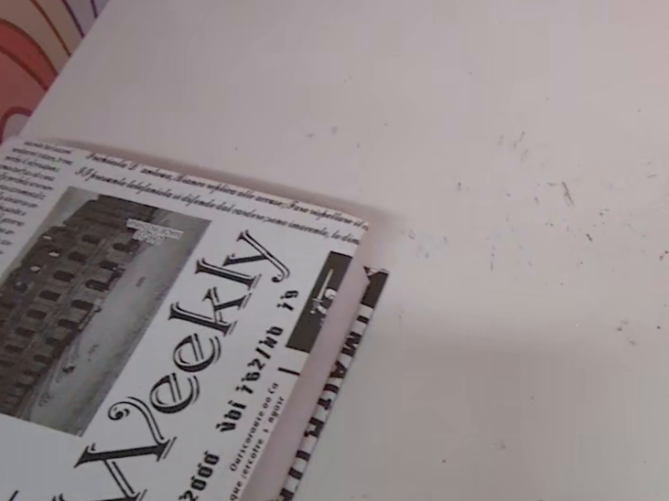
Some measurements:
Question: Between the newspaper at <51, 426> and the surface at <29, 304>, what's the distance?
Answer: around 5.4cm

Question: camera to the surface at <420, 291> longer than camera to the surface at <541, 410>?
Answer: yes

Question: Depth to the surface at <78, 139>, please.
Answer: around 41.2cm

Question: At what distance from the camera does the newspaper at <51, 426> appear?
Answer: around 26.6cm

